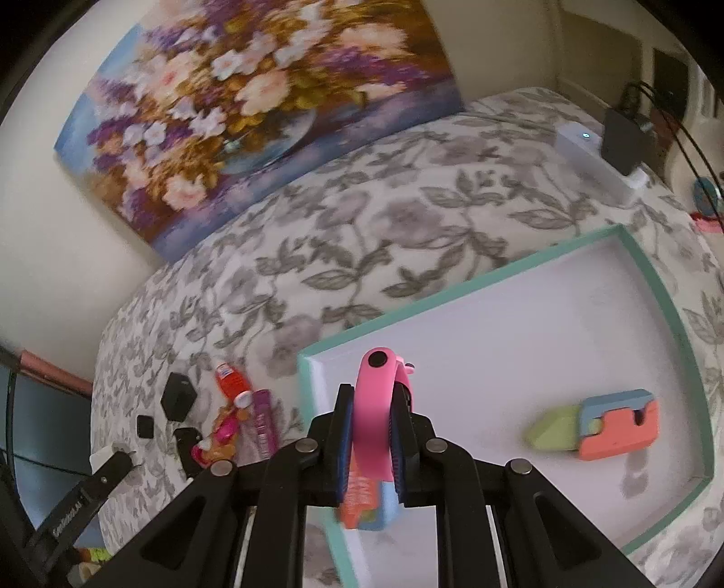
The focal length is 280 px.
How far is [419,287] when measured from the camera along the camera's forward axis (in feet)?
0.755

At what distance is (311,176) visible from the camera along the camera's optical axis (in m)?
0.358

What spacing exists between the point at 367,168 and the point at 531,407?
317 mm

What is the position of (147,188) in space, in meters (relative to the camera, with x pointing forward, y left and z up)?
(0.317, 0.364, 0.216)

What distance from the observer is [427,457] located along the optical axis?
7.0 centimetres

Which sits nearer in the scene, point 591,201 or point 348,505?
point 348,505

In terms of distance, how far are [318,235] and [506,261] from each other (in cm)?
19.9

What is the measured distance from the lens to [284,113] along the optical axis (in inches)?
11.32

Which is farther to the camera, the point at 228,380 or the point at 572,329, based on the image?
the point at 228,380

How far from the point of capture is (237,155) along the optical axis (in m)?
0.323

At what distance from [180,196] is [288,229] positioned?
22.8cm

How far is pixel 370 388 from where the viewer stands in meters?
0.102

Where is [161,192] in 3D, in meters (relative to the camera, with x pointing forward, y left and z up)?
(0.332, 0.340, 0.209)

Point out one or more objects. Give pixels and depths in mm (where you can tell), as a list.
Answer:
- pink wristband (374, 407): 98 mm
- flower painting (254, 113): 277 mm
- teal-edged tray (633, 301)

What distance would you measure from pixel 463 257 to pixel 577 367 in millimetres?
130

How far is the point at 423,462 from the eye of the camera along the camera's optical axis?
0.072 m

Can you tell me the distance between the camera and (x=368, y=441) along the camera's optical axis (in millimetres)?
96

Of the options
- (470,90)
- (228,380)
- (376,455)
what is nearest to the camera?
(376,455)
